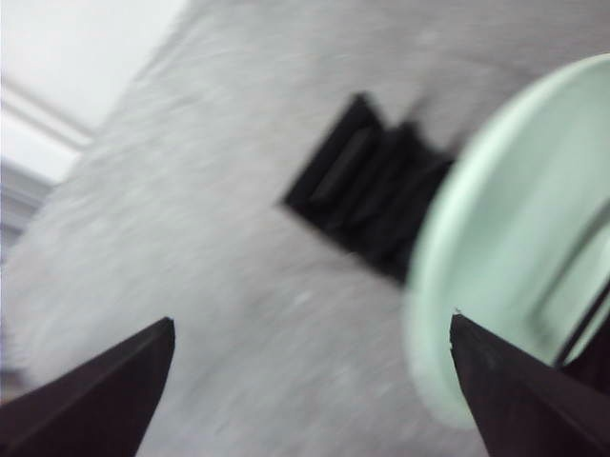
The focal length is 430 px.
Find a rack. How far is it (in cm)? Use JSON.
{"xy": [362, 190], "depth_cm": 36.2}
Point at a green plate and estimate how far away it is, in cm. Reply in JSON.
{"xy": [515, 248], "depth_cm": 23.0}
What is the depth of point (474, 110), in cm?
39.0
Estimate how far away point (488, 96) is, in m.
0.389
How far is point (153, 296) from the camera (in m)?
0.498
